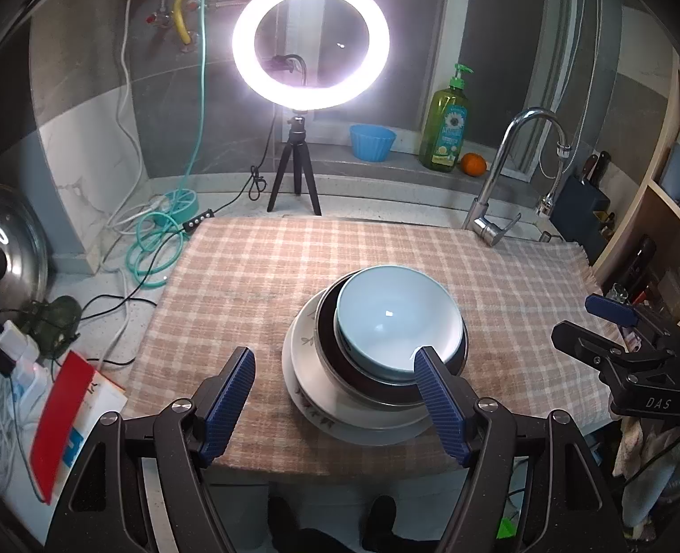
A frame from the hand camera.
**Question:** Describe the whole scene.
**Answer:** A stack of bowls and plates sits on a checked cloth in what looks like a kitchen, with black gripper arms with blue pads reaching in from the edges. Behind it are a lit ring light on a tripod, a metal faucet, and a windowsill holding a blue cup, a green pump bottle and an orange fruit. Cables and a coiled teal hose lie on the left.

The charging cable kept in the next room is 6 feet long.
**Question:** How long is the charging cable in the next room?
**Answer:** The charging cable is 6 feet long.

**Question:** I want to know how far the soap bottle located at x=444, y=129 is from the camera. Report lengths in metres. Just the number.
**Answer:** 0.535

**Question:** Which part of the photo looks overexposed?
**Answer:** The glowing ring light at the top is washed out to white.

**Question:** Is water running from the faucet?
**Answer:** No, no water is coming out of the faucet.

